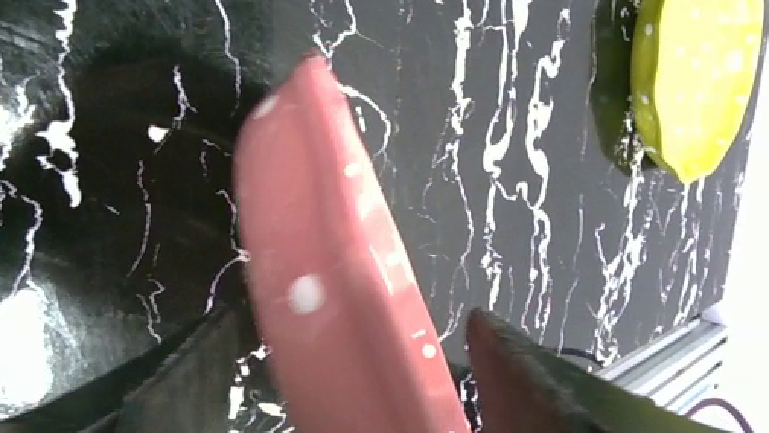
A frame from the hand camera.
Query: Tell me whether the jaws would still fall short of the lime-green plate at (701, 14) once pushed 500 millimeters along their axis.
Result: no
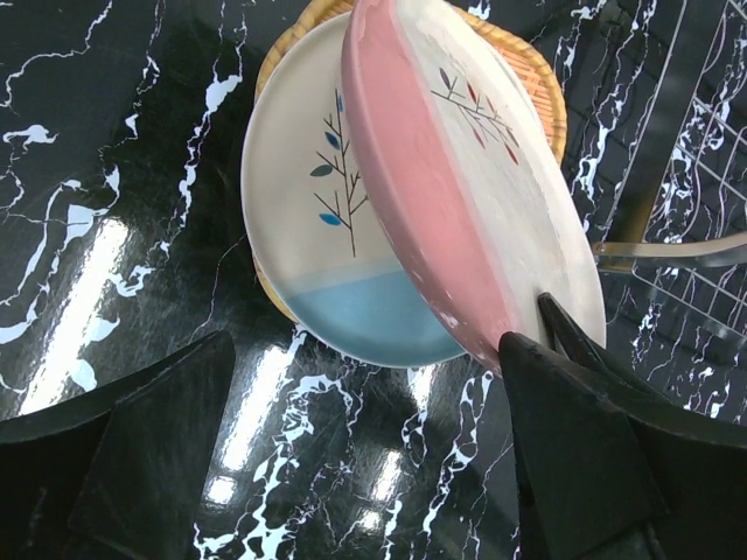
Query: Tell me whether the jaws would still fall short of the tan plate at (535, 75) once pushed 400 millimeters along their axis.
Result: no
